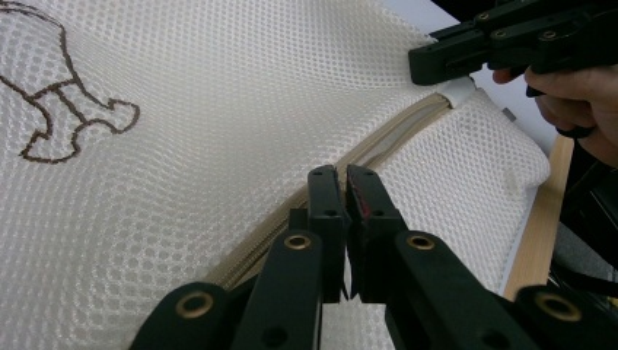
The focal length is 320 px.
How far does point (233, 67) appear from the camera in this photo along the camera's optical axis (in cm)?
20.6

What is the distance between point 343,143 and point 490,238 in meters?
0.107

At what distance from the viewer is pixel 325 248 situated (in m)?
0.079

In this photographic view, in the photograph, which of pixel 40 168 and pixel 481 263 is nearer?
pixel 40 168

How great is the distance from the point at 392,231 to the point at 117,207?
9.0cm

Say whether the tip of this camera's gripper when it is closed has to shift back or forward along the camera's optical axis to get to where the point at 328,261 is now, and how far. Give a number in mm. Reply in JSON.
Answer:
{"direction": "back", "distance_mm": 34}

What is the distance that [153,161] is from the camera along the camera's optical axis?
13.5 cm

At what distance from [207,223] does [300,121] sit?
0.283 feet

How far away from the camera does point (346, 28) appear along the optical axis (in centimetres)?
22.3

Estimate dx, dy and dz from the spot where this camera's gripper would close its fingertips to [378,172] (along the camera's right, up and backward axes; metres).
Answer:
(0.025, 0.009, -0.046)

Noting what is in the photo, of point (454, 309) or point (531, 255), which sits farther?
point (531, 255)

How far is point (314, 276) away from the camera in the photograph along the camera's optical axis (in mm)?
61

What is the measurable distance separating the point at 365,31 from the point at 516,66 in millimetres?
100

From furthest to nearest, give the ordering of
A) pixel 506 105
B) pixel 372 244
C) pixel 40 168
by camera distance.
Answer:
pixel 506 105, pixel 40 168, pixel 372 244

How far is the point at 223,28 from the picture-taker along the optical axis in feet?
0.704

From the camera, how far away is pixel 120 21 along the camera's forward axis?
188mm

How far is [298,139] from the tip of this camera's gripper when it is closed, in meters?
0.055

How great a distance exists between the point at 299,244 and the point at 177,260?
47 mm

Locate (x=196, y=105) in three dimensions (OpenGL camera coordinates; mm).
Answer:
(-63, 39, -176)

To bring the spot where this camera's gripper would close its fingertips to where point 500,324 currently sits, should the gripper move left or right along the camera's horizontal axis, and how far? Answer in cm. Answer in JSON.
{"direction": "right", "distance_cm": 2.1}

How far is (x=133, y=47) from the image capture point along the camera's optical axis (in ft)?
0.614

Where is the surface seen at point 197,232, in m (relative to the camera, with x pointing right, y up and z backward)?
(-0.037, -0.019, -0.106)

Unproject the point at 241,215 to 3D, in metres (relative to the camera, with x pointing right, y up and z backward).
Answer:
(-0.024, -0.014, -0.110)

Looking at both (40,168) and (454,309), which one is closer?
(454,309)

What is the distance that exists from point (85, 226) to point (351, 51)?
19.1cm

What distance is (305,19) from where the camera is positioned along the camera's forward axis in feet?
0.743

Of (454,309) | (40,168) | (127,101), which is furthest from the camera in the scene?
(127,101)
